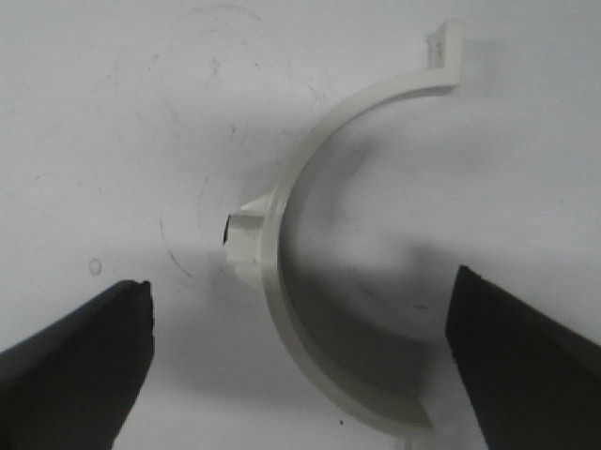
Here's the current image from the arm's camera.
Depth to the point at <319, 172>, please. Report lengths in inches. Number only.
6.4

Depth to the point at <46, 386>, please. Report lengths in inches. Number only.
2.9

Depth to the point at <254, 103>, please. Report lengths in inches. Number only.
6.4

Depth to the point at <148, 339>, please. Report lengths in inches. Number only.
4.5

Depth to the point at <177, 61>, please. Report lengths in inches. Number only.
6.4

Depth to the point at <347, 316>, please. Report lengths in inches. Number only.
6.5

